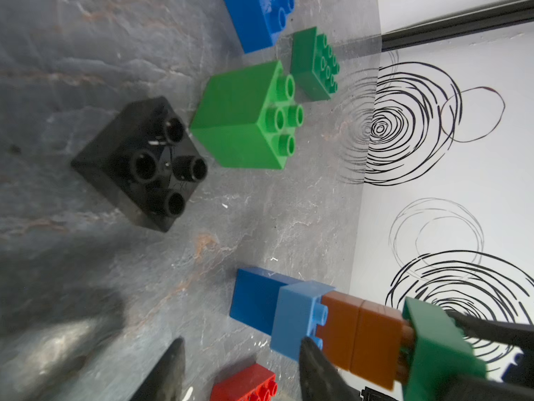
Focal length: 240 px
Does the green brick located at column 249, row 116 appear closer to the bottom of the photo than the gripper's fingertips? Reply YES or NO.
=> NO
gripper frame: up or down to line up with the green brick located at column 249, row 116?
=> up
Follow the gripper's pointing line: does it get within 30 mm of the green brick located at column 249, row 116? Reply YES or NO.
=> NO
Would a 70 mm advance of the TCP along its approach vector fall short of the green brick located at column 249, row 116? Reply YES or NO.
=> NO
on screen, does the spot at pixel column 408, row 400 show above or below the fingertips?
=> below
